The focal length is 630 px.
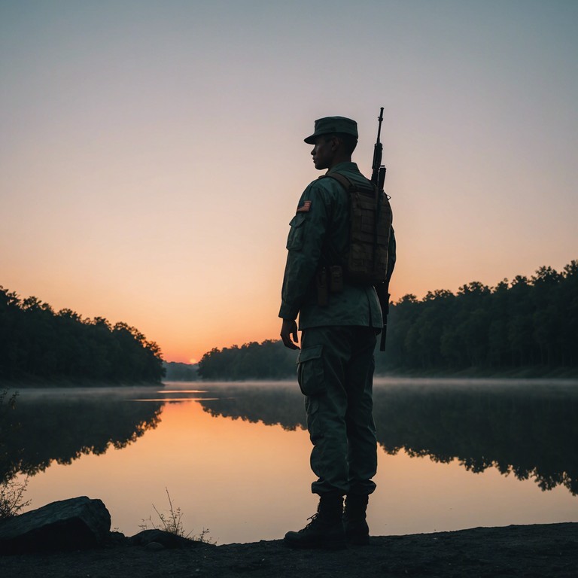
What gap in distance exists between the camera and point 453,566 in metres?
4.02

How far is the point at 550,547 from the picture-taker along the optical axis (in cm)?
448

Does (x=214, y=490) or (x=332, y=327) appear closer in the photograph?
(x=332, y=327)

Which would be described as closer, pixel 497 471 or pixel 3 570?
pixel 3 570

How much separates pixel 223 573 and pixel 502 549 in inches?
77.9

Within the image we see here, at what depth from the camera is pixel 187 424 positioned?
21.0m

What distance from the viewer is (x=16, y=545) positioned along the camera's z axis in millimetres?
4527

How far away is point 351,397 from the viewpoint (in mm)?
5062

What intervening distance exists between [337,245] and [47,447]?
11.1 metres

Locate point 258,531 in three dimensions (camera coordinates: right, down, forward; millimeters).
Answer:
(-335, 2665, 6945)

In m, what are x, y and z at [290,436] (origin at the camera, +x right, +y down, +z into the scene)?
(0.05, 3.87, 16.55)

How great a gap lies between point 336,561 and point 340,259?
87.7 inches

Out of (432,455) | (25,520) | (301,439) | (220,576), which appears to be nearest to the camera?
(220,576)

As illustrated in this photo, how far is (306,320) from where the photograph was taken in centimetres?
499

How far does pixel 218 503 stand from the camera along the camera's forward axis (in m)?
8.30

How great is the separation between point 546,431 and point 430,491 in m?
7.88

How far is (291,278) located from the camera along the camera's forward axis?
4.93m

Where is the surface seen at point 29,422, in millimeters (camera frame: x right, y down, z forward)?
(-8416, 4336, 20531)

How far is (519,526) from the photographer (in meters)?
5.57

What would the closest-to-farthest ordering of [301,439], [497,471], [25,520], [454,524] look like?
[25,520], [454,524], [497,471], [301,439]

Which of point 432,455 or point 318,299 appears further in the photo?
point 432,455

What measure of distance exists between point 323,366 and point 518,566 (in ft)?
6.09

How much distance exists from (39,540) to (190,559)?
3.68ft
